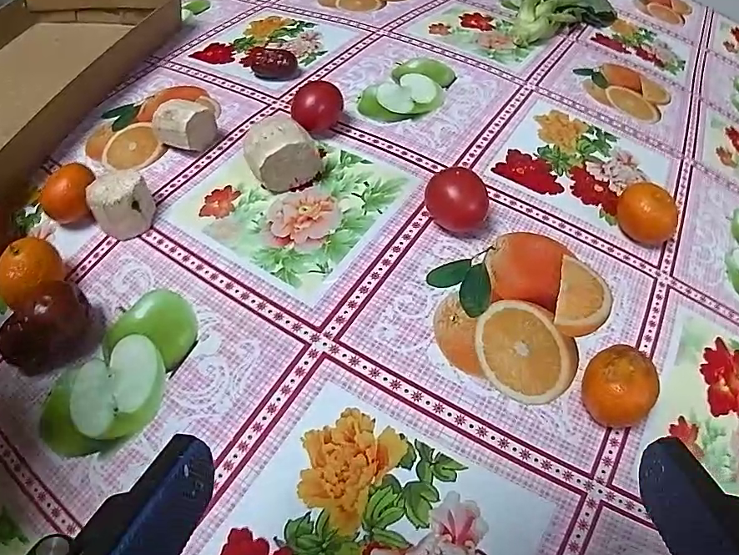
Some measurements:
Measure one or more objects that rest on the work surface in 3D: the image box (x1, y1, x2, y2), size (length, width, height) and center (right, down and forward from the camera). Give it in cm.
- orange tangerine: [581, 344, 660, 428]; [2.9, 2.5, 2.5]; [9.3, 4.4, 17.6] cm
- red tomato: [425, 167, 489, 233]; [2.6, 2.4, 2.2]; [4.0, -3.4, 23.5] cm

